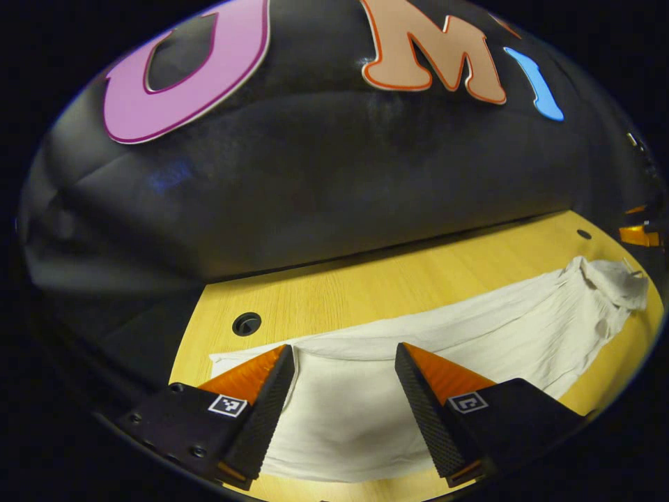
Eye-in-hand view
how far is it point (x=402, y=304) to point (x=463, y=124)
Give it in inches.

10.7 in

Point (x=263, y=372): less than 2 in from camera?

nope

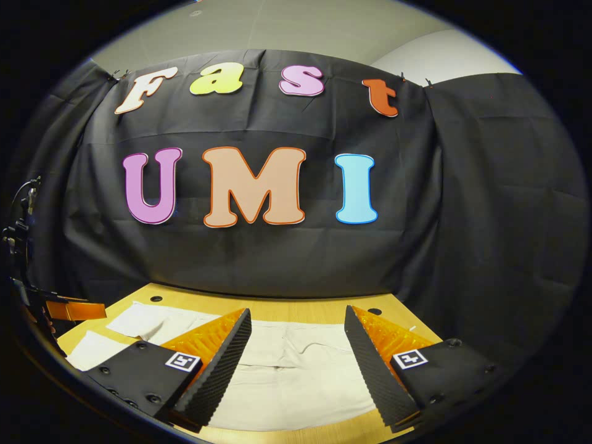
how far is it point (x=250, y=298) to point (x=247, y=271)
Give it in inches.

5.5 in

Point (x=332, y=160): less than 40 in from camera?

yep

